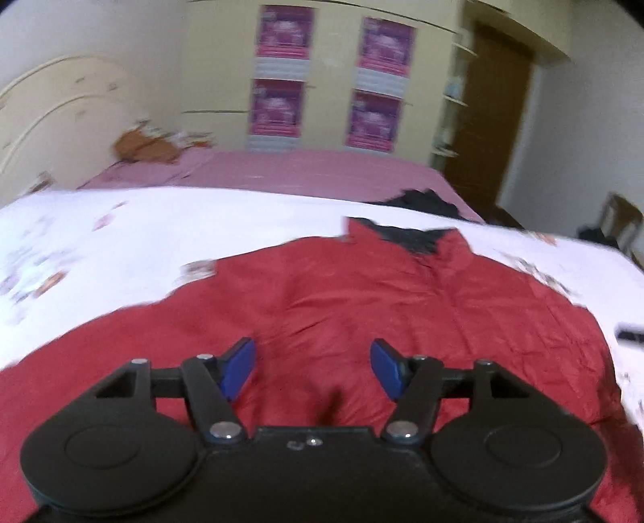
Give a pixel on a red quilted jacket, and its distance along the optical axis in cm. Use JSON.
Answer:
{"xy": [403, 306], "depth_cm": 27.8}

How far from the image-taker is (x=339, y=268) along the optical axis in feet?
0.994

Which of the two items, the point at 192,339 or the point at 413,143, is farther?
the point at 413,143

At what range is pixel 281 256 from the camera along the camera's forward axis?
0.999ft

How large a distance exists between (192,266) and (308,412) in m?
0.194

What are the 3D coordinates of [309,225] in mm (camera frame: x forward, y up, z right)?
(389, 64, -10)

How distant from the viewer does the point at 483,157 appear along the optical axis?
8.660 feet

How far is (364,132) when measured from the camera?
2112mm

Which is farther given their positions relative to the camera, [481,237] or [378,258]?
[481,237]

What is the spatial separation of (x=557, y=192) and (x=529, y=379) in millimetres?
2941

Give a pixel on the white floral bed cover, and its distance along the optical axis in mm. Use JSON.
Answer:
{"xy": [141, 233], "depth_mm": 326}

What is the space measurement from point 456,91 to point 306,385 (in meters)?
2.997

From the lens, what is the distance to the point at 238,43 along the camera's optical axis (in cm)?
163.9

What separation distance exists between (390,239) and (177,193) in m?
0.326

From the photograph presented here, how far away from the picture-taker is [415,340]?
0.805ft

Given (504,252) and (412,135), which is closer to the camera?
(504,252)

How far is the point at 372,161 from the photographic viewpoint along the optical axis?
1700 millimetres

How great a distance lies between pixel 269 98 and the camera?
1930mm

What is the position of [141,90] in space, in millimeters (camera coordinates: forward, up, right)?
(1271, 1065, -1016)
